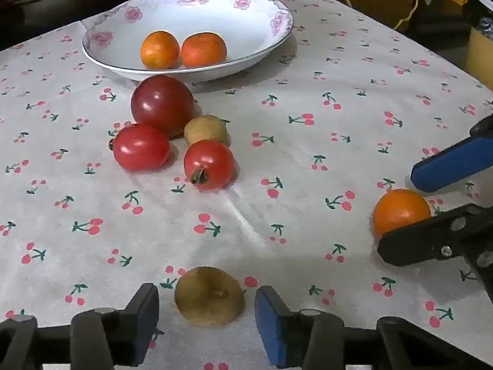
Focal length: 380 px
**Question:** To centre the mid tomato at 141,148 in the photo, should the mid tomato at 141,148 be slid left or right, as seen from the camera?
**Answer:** right

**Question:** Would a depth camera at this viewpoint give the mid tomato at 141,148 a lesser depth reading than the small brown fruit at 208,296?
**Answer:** no

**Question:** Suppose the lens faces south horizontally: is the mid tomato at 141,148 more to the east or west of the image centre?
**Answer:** east

